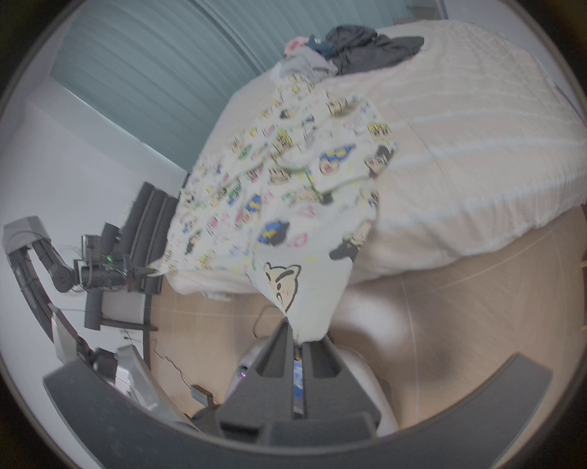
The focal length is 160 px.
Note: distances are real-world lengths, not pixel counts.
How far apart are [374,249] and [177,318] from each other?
4.905ft

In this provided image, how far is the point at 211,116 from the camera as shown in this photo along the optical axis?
1.36 m

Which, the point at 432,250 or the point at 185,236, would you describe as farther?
the point at 185,236

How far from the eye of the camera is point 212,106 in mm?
1264

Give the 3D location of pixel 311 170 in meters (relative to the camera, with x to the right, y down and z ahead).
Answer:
(0.027, -0.091, 0.215)

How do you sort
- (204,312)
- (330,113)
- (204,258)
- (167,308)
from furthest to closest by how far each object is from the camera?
1. (167,308)
2. (204,312)
3. (204,258)
4. (330,113)

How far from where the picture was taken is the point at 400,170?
0.545ft

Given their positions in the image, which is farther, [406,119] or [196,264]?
[196,264]

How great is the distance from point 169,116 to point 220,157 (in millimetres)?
1735

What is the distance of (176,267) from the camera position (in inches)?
13.13

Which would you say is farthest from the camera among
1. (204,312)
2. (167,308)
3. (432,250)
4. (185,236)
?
(167,308)

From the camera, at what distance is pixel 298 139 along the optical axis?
272 millimetres

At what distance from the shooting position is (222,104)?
4.160 ft

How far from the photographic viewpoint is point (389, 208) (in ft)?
0.53

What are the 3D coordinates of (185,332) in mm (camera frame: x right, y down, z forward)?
(-789, 723, 903)

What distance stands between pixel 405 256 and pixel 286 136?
283 mm

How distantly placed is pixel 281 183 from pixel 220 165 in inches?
11.07

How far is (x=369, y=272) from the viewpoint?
197mm

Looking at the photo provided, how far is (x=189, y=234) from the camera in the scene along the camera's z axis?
34.3 cm

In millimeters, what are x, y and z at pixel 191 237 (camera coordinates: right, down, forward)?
(-241, 7, 335)

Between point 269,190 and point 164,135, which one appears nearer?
point 269,190

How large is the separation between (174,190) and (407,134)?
2348 mm

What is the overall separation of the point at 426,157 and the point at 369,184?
90 mm
